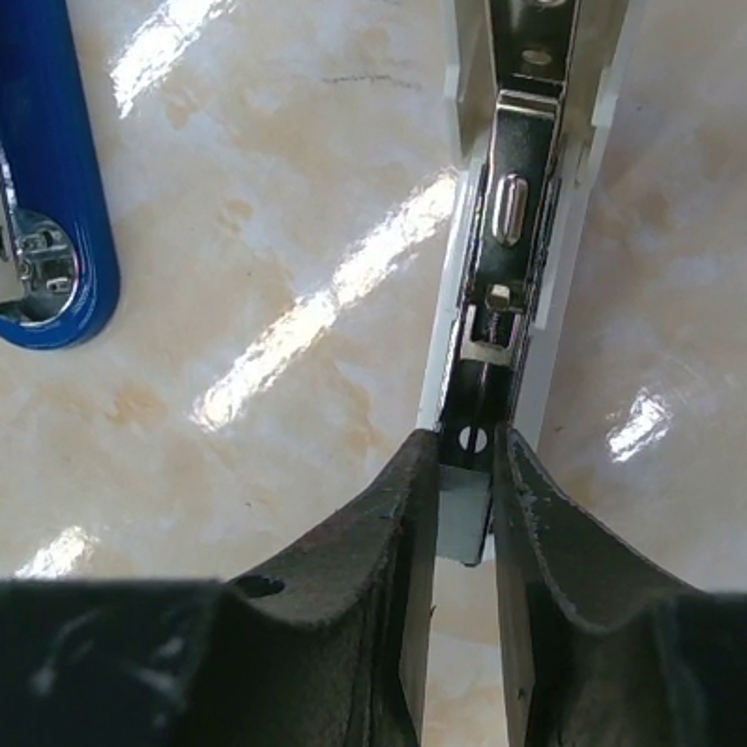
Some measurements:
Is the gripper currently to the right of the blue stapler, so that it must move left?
yes
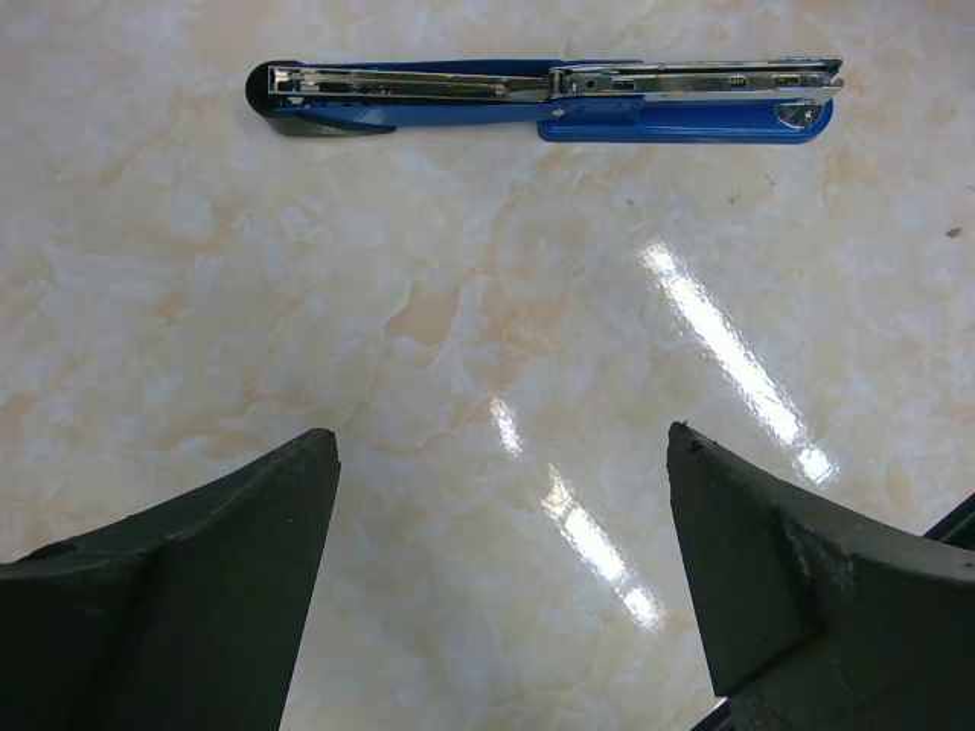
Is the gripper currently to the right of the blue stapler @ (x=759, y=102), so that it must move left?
no
